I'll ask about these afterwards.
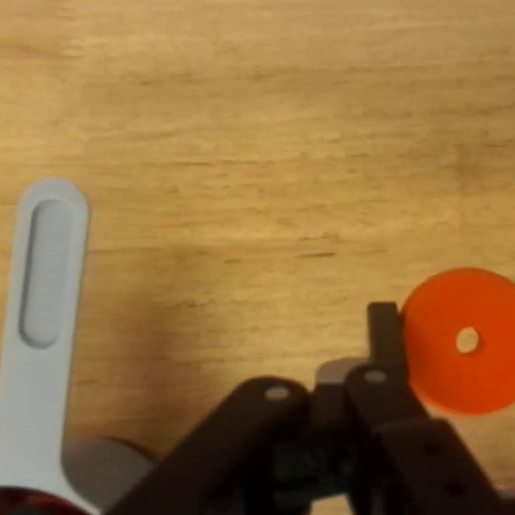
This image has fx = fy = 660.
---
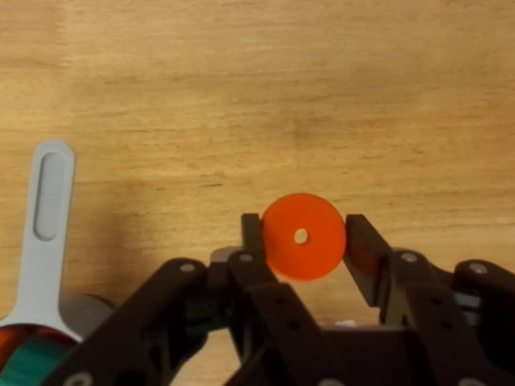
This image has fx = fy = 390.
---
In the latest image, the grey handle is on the left.
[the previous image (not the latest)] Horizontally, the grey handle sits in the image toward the left.
